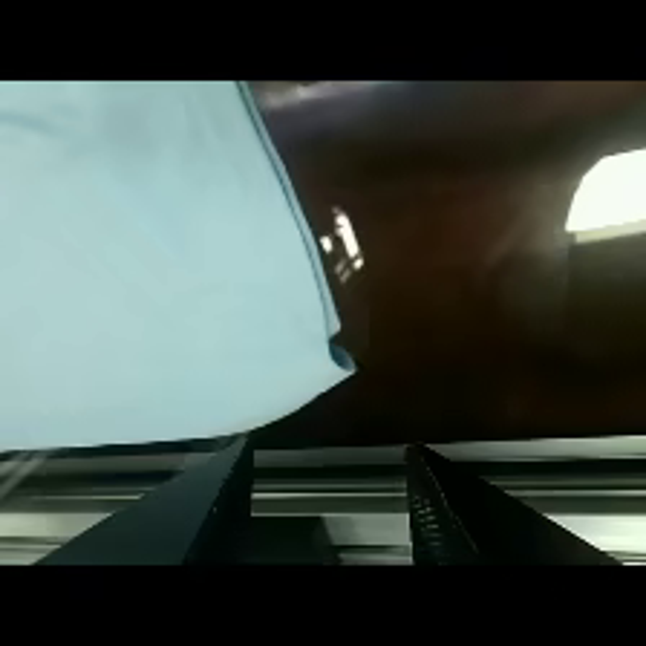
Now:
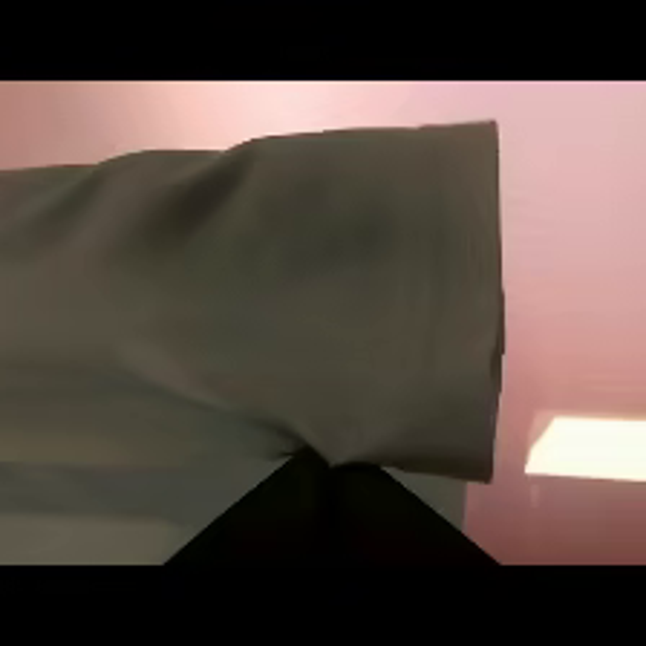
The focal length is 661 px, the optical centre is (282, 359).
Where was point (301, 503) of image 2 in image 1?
on the gripper
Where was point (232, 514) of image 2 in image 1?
on the gripper
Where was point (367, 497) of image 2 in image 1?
on the gripper
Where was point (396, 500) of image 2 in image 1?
on the gripper
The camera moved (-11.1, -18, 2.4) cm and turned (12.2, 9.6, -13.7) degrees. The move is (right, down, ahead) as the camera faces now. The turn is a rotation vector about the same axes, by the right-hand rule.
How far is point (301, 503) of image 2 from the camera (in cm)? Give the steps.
Match in image 1: it moves with the camera, so can't triangulate
Estimated depth ≈ 12.4 cm
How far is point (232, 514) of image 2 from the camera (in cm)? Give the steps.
Match in image 1: it moves with the camera, so can't triangulate
Estimated depth ≈ 11.5 cm
